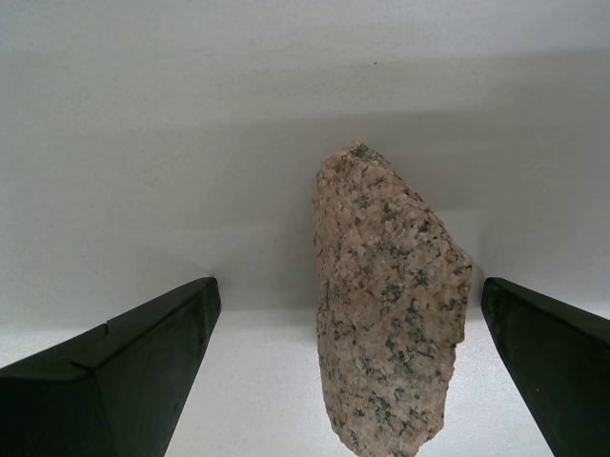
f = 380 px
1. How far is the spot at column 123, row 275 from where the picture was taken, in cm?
Approx. 11 centimetres
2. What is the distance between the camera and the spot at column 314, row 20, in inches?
Approx. 4 inches
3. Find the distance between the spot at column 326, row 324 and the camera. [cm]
Approx. 9 centimetres
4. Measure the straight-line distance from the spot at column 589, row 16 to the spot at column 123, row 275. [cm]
Approx. 15 centimetres
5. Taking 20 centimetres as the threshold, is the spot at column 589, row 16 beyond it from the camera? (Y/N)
N
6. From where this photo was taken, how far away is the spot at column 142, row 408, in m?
Approx. 0.07 metres
